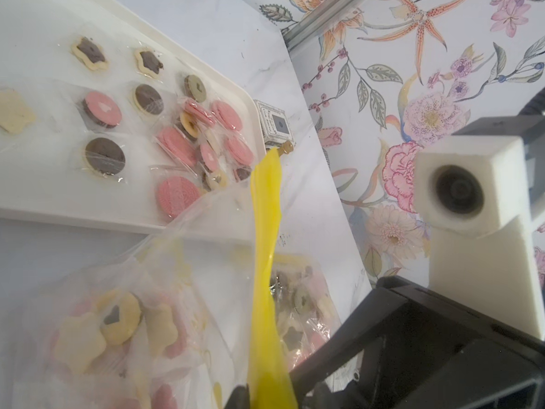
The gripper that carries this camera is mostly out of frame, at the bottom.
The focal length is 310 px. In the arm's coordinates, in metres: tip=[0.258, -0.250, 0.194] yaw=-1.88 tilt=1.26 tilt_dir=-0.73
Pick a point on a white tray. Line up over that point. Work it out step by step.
White tray: pixel (16, 8)
Spot straight below the gripper: (283, 403)
Gap right in the picture ≈ -0.124 m
Gap up in the picture ≈ 0.262 m
Picture right, in the arm's axes = (cos(yaw), sin(yaw)) = (cos(-1.88), sin(-1.88)) = (-0.304, -0.953)
Picture up, in the arm's axes = (-sin(yaw), cos(yaw)) = (0.953, -0.304)
Move = gap right × picture right + gap up × picture up = -0.124 × (-0.304, -0.953) + 0.262 × (0.953, -0.304) = (0.287, 0.039) m
New position = tip + move = (0.258, -0.250) + (0.287, 0.039) = (0.545, -0.211) m
Length of the move = √(0.287² + 0.039²) = 0.290 m
Lined up before moving (within 0.02 m)? 0.290 ≥ 0.02, so no
